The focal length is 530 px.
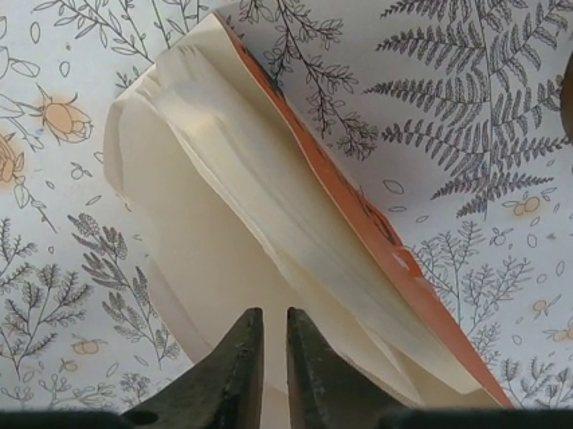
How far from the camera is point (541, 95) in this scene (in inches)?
9.32

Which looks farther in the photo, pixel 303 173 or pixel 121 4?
pixel 121 4

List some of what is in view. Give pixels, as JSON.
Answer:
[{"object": "orange packet", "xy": [360, 213]}]

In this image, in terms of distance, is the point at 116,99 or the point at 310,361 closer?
the point at 310,361

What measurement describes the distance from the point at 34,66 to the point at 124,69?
0.110ft

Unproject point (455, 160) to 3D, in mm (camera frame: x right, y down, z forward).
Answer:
(79, -25, 249)

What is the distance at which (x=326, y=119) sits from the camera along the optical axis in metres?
0.230

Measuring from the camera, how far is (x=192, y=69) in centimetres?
18.9

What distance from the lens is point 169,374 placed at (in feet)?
1.005

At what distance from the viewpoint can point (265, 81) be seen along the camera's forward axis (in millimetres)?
202

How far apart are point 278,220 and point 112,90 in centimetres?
10.1

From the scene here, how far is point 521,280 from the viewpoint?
300 millimetres

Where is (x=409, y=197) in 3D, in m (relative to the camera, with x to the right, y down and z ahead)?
(0.060, -0.008, 0.258)

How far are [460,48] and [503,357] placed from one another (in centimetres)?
21.0

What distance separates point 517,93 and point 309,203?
0.435 feet

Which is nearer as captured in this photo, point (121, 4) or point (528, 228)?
point (121, 4)

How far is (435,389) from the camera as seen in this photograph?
0.517 feet

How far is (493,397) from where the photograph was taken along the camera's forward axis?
0.150 m
